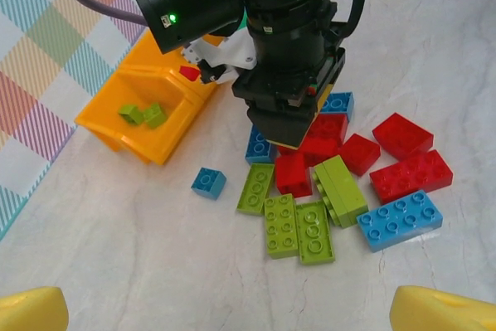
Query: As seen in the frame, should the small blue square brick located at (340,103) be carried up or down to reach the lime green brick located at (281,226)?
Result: Down.
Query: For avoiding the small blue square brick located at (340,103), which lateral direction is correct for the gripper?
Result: Left.
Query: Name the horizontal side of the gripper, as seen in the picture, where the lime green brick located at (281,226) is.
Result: Right.
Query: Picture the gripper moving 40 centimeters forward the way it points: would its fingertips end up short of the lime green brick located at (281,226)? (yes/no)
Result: No.
